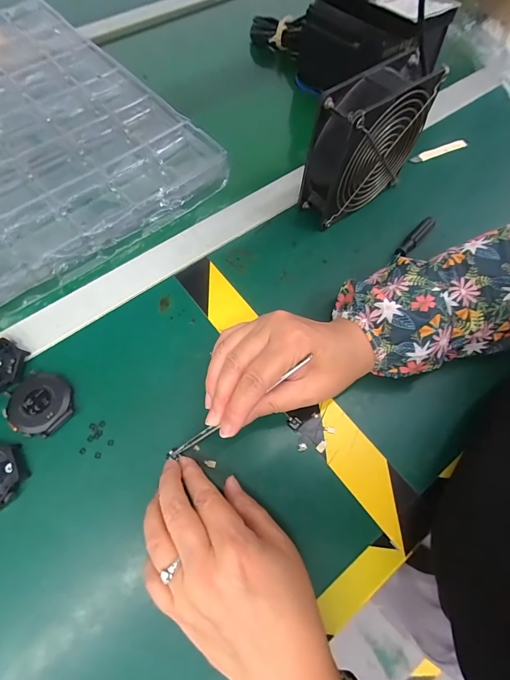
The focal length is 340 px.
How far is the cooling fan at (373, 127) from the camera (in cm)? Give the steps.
Endpoints: (416, 47), (324, 229)
Physical size: about 20.0 cm
Size in pixels = sqrt((416 - 324)^2 + (229 - 47)^2) = 204 px
Distance = focal length * physical size / size in pixels = 340 * 20.0 / 204 = 33.3 cm
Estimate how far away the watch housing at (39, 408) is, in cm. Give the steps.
Endpoints: (3, 410), (74, 410)
Physical size: about 5.8 cm
Size in pixels = 74 - 3 = 71 px
Distance = focal length * physical size / size in pixels = 340 * 5.8 / 71 = 27.8 cm
